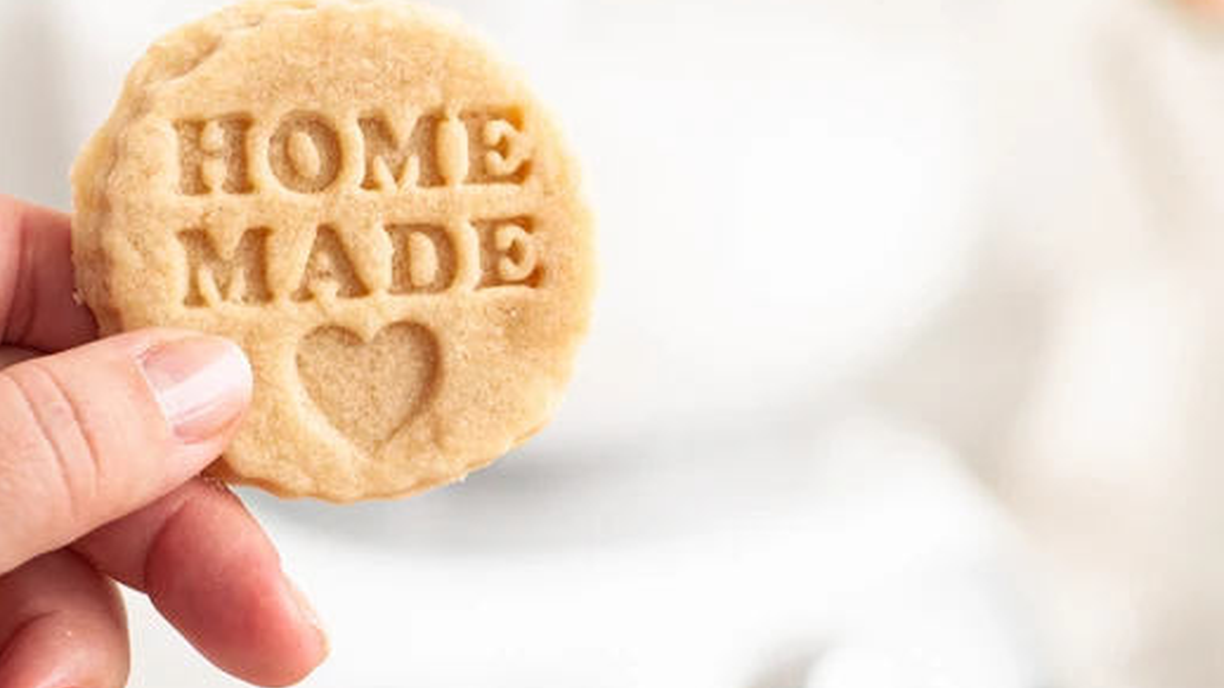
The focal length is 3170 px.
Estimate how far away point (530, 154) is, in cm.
37.9
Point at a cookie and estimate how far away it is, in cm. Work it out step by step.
Pixel: (343, 237)
Opposite edges: (145, 57), (547, 417)
Size in pixels = √((547 − 145)² + (417 − 57)²) = 540 px
Physical size ≈ 6.4 cm
Depth = focal length × physical size / size in pixels = 3170 × 6.4 / 540 = 37.6 cm
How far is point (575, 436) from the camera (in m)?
0.588
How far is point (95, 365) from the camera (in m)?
0.368
